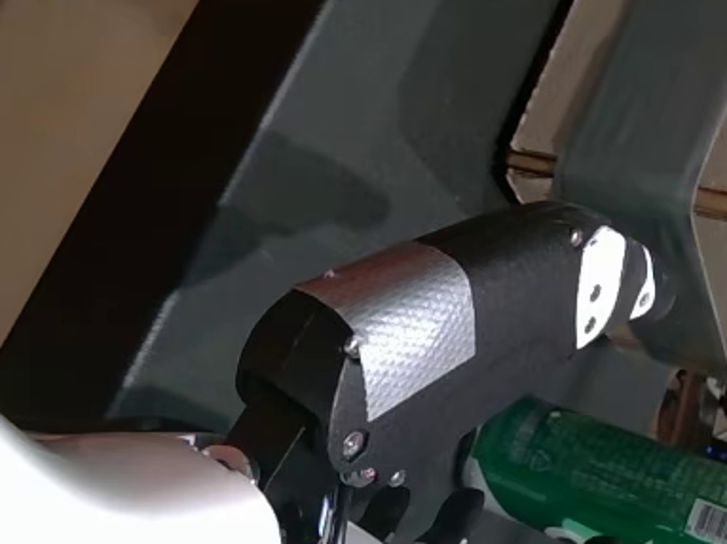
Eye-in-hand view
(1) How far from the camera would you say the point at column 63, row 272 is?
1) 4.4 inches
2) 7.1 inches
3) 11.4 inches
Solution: 2
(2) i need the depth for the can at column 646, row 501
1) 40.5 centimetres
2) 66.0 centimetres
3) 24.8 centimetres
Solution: 3
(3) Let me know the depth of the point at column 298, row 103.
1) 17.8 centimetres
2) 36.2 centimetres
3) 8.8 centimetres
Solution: 1
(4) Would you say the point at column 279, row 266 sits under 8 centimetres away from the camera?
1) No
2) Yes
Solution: 1
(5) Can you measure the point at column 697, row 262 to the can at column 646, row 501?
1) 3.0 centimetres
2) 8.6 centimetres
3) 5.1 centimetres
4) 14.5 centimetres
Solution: 2
